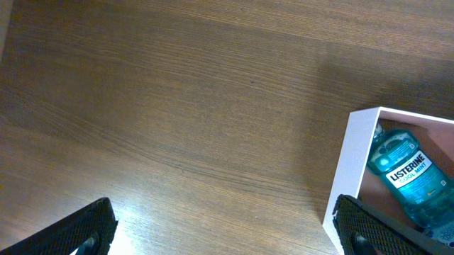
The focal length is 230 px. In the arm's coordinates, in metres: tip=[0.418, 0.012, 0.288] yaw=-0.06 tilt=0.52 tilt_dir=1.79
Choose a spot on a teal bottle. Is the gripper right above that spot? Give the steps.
Teal bottle: at (420, 185)
Spot straight below the gripper: (254, 155)
Offset right in the picture ≈ 0.231 m
Offset up in the picture ≈ -0.034 m
Picture right, in the arm's axes = (cos(yaw), sin(yaw)) = (cos(-0.06), sin(-0.06)) = (0.998, -0.060)
Picture up, in the arm's axes = (-sin(yaw), cos(yaw)) = (0.060, 0.998)
Move = offset right × picture right + offset up × picture up = 0.231 × (0.998, -0.060) + (-0.034) × (0.060, 0.998) = (0.228, -0.048) m
Goal = tip + move = (0.418, 0.012) + (0.228, -0.048) = (0.646, -0.036) m
Distance to move = √(0.228² + (-0.048)²) = 0.233 m
Lined up (within 0.02 m)? 0.233 ≥ 0.02, so no
